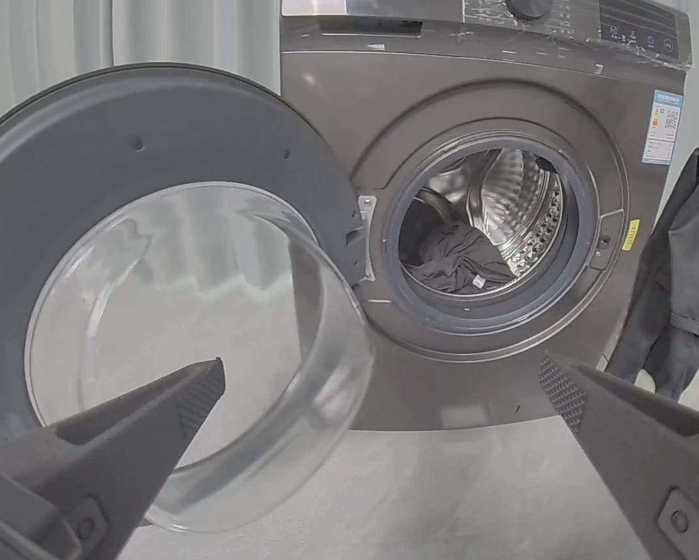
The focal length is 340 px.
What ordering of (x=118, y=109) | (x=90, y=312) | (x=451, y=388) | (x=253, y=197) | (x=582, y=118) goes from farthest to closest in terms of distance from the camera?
(x=451, y=388)
(x=582, y=118)
(x=253, y=197)
(x=90, y=312)
(x=118, y=109)

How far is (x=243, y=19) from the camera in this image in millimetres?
684

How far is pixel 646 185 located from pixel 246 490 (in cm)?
65.5

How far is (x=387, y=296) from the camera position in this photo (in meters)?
0.522

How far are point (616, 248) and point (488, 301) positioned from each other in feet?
0.779

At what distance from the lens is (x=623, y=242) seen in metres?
0.439

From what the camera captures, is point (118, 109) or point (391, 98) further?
point (391, 98)

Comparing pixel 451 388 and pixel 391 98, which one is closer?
pixel 391 98

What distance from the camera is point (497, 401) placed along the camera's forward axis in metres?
0.642

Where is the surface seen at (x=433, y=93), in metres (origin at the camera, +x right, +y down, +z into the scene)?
(0.099, -0.216, 0.344)

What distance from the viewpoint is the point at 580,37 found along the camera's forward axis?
27.5 centimetres

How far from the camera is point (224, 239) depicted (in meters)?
0.261

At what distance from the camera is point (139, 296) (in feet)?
0.726

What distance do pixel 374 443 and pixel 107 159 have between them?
0.696 metres

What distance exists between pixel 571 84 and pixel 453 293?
395mm

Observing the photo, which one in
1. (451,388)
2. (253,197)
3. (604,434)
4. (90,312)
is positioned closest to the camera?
(604,434)

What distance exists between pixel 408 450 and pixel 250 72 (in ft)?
3.229

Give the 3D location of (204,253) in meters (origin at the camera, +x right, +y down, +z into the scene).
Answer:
(-0.112, -0.017, 0.252)

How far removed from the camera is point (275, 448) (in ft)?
1.195

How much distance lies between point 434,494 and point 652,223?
2.015 ft

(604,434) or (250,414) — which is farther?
(250,414)

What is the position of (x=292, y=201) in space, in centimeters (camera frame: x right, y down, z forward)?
(-5.4, -7.1, 30.6)

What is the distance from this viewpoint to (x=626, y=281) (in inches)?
18.90
